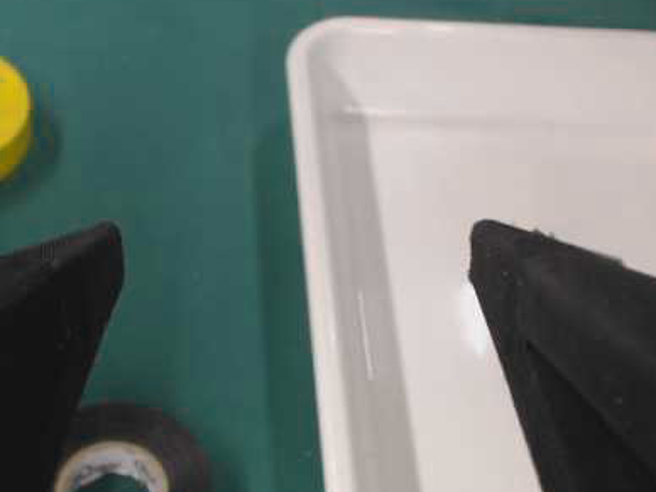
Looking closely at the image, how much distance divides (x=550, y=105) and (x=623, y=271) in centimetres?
40.5

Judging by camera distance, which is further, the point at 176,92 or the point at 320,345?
the point at 176,92

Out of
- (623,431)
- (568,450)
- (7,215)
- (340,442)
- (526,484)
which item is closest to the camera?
(623,431)

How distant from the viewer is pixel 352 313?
435 millimetres

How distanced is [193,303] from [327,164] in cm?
8.9

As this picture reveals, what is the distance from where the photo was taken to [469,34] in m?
0.487

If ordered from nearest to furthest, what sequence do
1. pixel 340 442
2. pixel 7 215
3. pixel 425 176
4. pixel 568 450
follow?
pixel 568 450 → pixel 340 442 → pixel 7 215 → pixel 425 176

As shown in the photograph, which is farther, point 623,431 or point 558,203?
point 558,203

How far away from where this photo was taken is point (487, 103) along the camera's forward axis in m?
0.508

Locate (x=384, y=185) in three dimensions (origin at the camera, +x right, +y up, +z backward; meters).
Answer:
(0.025, 0.027, -0.482)

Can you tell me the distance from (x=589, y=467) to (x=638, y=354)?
1.17 inches

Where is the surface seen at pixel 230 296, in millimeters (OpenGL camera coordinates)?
(-38, -20, -434)

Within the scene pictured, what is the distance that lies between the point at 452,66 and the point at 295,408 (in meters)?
0.179

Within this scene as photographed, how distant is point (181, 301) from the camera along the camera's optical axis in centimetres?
42.9

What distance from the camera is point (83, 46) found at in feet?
1.666

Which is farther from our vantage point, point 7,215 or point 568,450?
point 7,215

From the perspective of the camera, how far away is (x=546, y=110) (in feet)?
1.693

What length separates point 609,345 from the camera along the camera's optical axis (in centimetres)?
10.4

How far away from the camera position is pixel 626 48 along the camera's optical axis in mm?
507

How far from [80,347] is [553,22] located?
1.558 ft

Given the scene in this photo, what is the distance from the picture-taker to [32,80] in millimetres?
490

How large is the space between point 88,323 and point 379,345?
295mm

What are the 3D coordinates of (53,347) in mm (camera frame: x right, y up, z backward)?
(-32, -12, -129)
